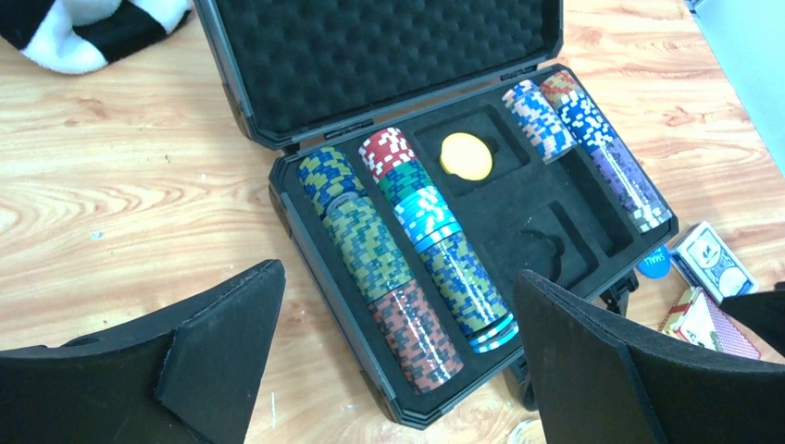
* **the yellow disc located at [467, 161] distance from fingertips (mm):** 222
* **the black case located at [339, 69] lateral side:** left
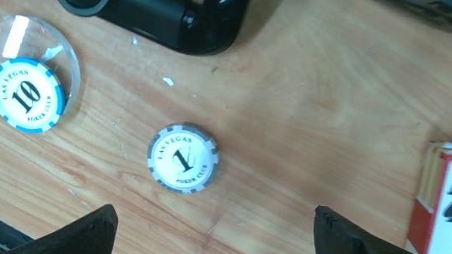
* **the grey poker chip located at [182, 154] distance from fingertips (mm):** 58
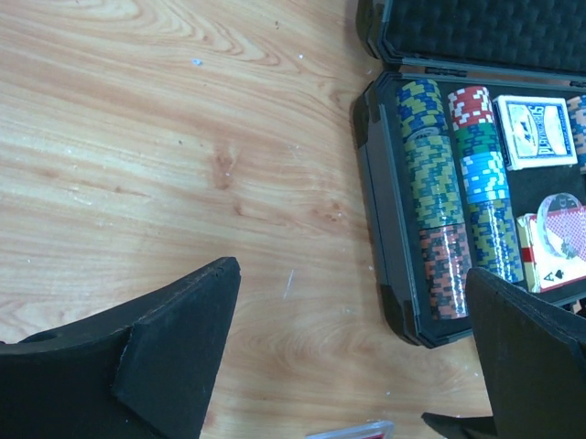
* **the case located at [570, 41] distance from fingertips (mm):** 387
